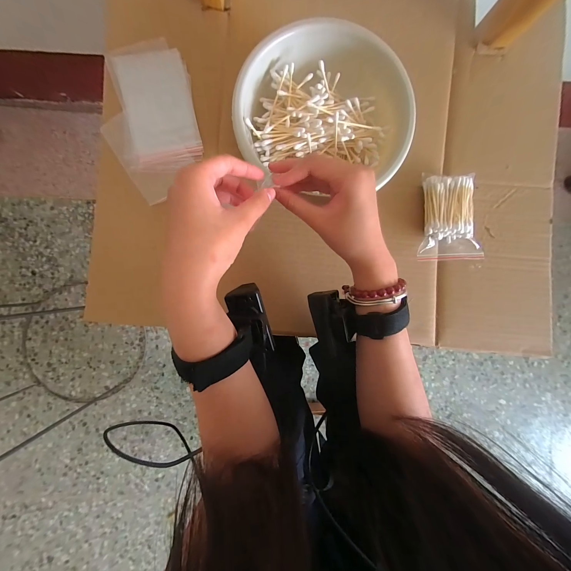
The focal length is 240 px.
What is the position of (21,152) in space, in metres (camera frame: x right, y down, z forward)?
(-0.807, -0.406, 0.739)

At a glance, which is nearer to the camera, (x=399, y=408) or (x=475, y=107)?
(x=399, y=408)

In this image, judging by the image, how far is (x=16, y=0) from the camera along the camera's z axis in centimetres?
80.5

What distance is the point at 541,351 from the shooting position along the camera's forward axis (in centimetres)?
31.2

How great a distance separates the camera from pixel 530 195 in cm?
32.5

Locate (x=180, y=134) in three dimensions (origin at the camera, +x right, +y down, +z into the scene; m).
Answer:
(-0.135, -0.193, 0.311)

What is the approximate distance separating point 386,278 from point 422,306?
0.132 m

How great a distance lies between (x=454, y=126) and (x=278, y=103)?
0.251 m

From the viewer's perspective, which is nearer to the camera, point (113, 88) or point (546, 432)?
point (113, 88)

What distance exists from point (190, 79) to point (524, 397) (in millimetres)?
1221

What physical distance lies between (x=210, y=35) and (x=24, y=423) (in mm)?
1099

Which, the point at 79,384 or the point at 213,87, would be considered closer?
the point at 213,87

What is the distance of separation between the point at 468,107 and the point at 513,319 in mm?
294

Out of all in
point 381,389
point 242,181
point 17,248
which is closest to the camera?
point 242,181

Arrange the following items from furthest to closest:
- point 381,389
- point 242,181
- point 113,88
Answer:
point 113,88, point 381,389, point 242,181

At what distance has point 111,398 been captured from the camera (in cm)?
74.2

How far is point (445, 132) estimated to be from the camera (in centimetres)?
34.0

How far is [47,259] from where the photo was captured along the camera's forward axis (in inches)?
29.00

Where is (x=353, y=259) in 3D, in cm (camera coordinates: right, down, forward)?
(6.4, -2.4, 23.0)

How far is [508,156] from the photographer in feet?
1.081

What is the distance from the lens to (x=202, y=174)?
17.0 cm

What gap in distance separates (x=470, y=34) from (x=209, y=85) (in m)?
0.360

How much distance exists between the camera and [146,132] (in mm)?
307
